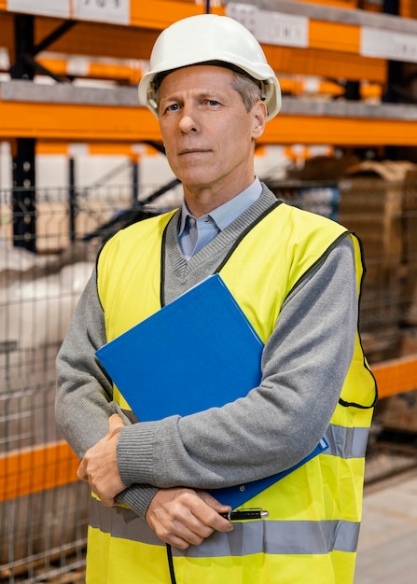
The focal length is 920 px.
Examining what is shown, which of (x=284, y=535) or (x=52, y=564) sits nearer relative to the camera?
(x=284, y=535)

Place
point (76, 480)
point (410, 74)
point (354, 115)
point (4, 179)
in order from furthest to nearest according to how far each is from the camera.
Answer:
point (4, 179) > point (410, 74) > point (354, 115) > point (76, 480)

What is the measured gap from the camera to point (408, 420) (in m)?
5.46

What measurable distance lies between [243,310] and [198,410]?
0.22m

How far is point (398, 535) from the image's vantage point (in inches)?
171

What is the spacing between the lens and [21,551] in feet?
11.9

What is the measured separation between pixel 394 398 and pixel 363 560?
156cm

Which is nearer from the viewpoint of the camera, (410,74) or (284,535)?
(284,535)

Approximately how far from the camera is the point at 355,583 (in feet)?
12.5

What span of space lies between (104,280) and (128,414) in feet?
1.03

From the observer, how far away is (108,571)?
1938 millimetres

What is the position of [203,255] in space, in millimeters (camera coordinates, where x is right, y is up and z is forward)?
(-10, 77, 1907)

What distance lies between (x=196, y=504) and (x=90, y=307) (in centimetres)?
55

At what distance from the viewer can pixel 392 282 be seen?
5.14 metres

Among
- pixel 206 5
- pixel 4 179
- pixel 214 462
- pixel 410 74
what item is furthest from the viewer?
pixel 4 179

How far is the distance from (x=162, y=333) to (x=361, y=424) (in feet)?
1.69

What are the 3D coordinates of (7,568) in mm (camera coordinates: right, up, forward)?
(-787, -1085, 3602)

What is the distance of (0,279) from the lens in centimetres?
363

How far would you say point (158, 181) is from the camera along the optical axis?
16109 millimetres

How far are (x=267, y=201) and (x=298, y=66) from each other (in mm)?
3453

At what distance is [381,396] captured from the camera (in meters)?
5.01

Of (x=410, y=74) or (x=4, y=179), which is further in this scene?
(x=4, y=179)

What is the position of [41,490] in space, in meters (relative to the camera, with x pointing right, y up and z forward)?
(-0.63, -0.75, 3.47)
